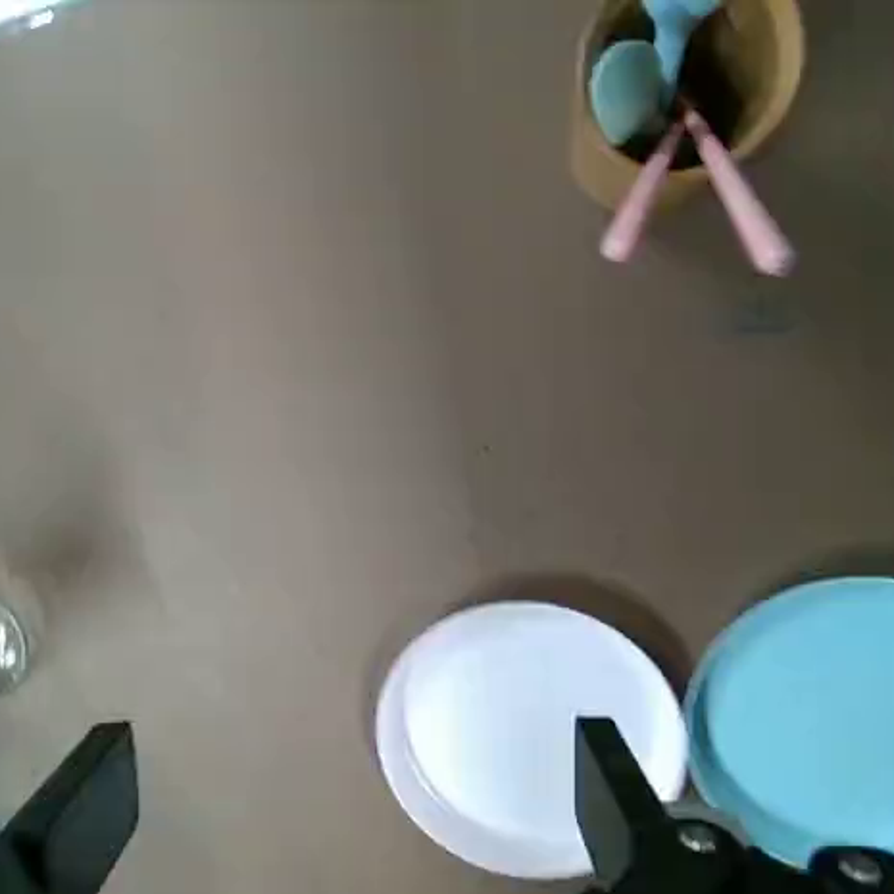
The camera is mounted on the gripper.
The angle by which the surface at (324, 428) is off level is 0 deg.
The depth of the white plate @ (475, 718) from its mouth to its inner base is 12 millimetres.
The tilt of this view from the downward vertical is 13 deg.
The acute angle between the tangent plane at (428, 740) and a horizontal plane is 1 deg.
